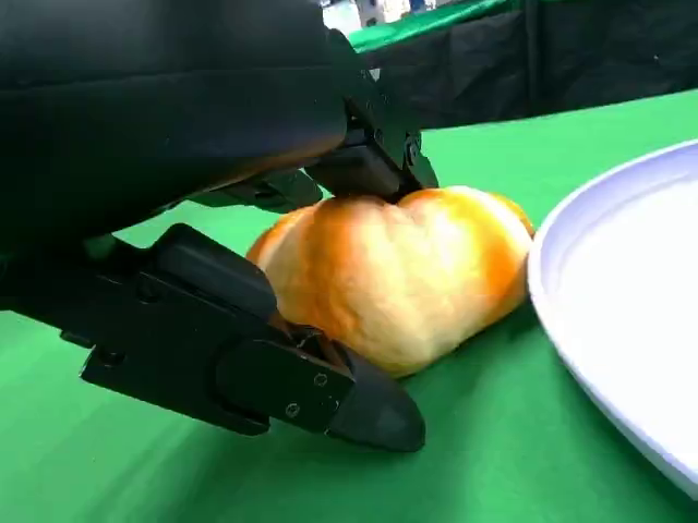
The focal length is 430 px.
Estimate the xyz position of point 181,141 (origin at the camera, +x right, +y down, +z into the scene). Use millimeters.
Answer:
(-25, -18, 63)

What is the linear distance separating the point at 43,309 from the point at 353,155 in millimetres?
75

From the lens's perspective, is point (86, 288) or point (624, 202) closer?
point (86, 288)

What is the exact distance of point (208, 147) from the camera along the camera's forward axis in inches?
2.58

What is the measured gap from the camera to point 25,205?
5.3cm

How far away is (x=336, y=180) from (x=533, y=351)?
2.97 inches

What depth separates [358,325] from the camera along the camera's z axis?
11.5 cm

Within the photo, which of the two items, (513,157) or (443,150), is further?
(443,150)

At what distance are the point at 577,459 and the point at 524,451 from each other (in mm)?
11

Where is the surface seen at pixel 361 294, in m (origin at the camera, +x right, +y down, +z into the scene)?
(0.002, 0.008, 0.114)

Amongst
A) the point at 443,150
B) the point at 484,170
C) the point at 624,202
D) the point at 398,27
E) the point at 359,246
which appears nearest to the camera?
the point at 359,246

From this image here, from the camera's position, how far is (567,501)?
0.09 m

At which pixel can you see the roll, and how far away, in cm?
[398,274], 11.6 cm

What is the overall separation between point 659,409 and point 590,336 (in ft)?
0.09

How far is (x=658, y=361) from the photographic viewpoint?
0.11 m

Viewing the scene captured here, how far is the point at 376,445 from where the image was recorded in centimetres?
9.5

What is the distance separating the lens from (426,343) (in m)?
0.12

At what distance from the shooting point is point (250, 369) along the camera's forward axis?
3.20 inches
